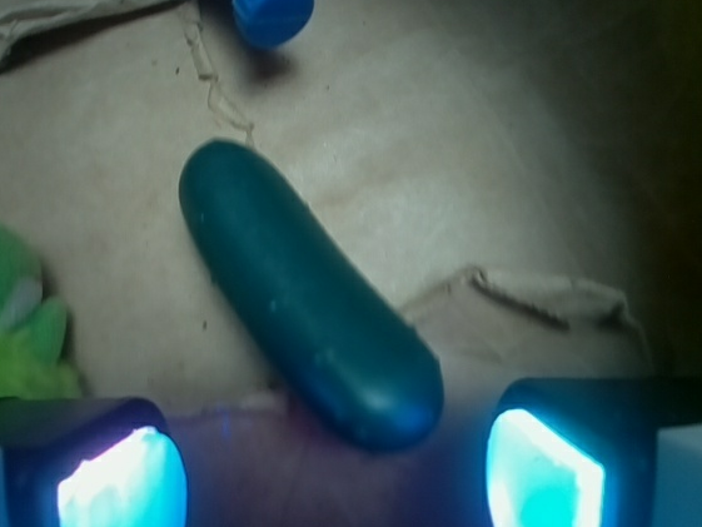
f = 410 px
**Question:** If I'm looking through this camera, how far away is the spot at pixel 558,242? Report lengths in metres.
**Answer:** The depth is 0.108 metres.

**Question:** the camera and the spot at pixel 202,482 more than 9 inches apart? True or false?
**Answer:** False.

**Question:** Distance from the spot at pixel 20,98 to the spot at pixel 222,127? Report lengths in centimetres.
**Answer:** About 5.6 centimetres apart.

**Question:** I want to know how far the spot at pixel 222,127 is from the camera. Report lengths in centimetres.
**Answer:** The camera is 10.6 centimetres from the spot at pixel 222,127.

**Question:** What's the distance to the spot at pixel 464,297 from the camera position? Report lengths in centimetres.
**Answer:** The depth is 10.4 centimetres.

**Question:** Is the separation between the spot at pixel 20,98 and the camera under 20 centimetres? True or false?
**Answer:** True.

